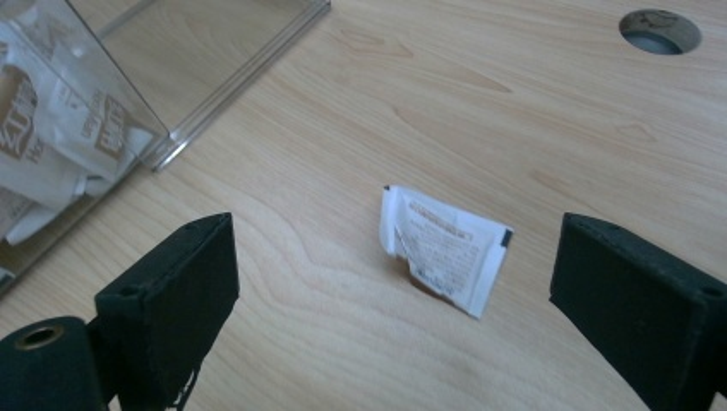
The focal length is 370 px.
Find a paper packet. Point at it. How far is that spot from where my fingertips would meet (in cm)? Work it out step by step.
Where the fingertips would meet: at (392, 226), depth ≈ 11.2 cm
Paper packet: at (450, 244), depth ≈ 18.1 cm
Ahead = object depth - fingertip depth = 18.1 - 11.2 = 6.9 cm
Right of the fingertips ≈ 3.3 cm
Down from the fingertips ≈ 1.2 cm
Distance = √(ahead² + right² + down²) = √(6.9² + 3.3² + 1.2²) = 7.7 cm
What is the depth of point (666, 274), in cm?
6.5
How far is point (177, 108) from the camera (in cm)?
25.2
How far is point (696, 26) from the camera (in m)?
0.253
